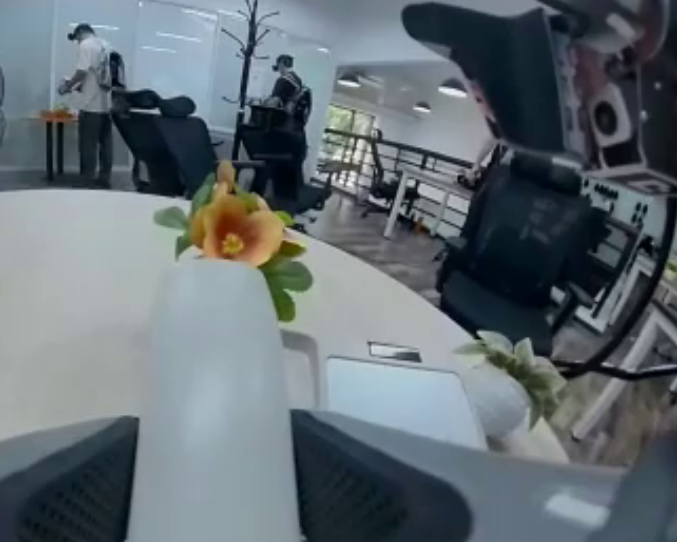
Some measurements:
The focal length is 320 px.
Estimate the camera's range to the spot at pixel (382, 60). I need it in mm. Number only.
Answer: 4527
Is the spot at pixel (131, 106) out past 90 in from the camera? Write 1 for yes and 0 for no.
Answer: 0
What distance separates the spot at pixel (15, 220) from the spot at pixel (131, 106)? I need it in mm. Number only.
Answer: 1721
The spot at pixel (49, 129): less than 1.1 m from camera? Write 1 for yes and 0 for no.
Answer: 0
